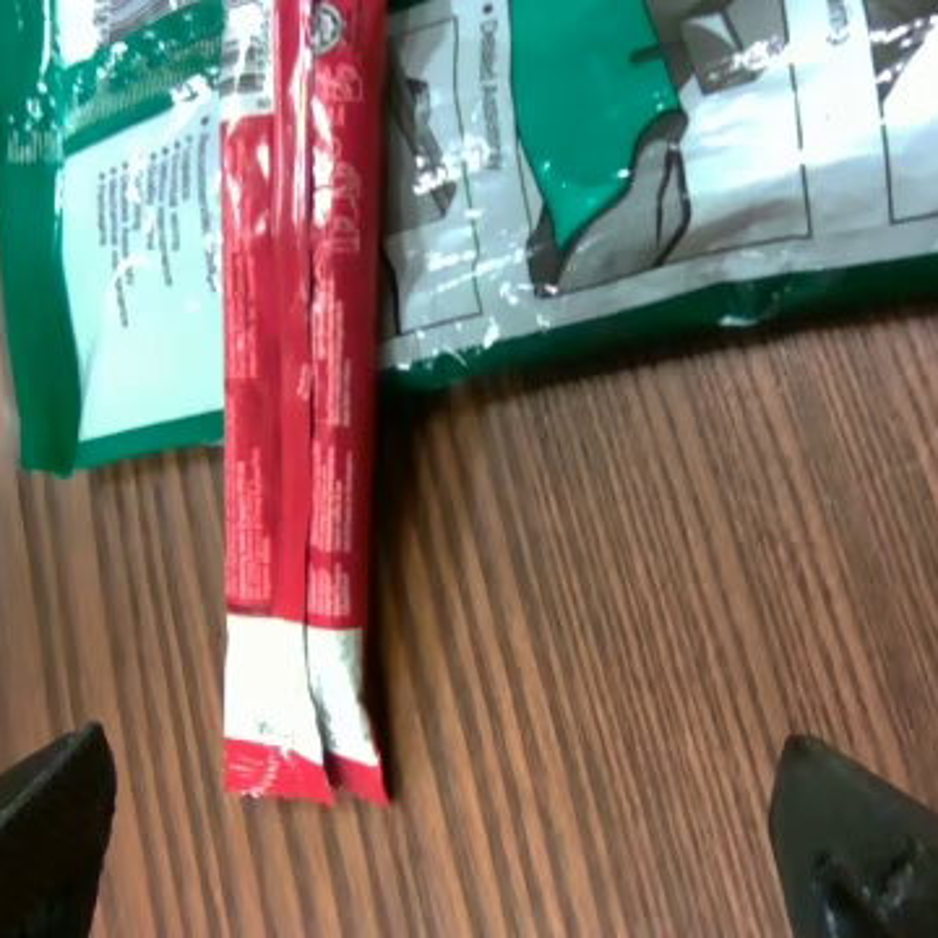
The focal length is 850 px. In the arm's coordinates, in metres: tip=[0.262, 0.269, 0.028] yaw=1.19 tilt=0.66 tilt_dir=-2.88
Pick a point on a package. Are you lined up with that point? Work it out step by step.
Package: at (686, 165)
Going straight down, the gripper lands at: (557, 707)
Gap right in the image: about 0.024 m
Gap up in the image: about 0.077 m
Image right, in the arm's axes = (cos(yaw), sin(yaw)) = (cos(1.19), sin(1.19)) = (0.372, 0.928)
Image up, in the arm's axes = (-sin(yaw), cos(yaw)) = (-0.928, 0.372)
Move = gap right * image right + gap up * image up = 0.024 * (0.372, 0.928) + 0.077 * (-0.928, 0.372) = (-0.063, 0.051) m
Goal = tip + move = (0.262, 0.269) + (-0.063, 0.051) = (0.199, 0.320) m
Distance to move = sqrt((-0.063)^2 + 0.051^2) = 0.081 m
Lined up (within 0.02 m)? 0.081 >= 0.02, so no
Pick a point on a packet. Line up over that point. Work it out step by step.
Packet: at (303, 48)
Going straight down, the gripper lands at: (557, 707)
Gap right in the image: about -0.033 m
Gap up in the image: about 0.104 m
Image right, in the arm's axes = (cos(yaw), sin(yaw)) = (cos(1.19), sin(1.19)) = (0.372, 0.928)
Image up, in the arm's axes = (-sin(yaw), cos(yaw)) = (-0.928, 0.372)
Move = gap right * image right + gap up * image up = -0.033 * (0.372, 0.928) + 0.104 * (-0.928, 0.372) = (-0.109, 0.008) m
Goal = tip + move = (0.262, 0.269) + (-0.109, 0.008) = (0.153, 0.277) m
Distance to move = sqrt((-0.109)^2 + 0.008^2) = 0.109 m
Already lined up (within 0.02 m)? 0.109 >= 0.02, so no
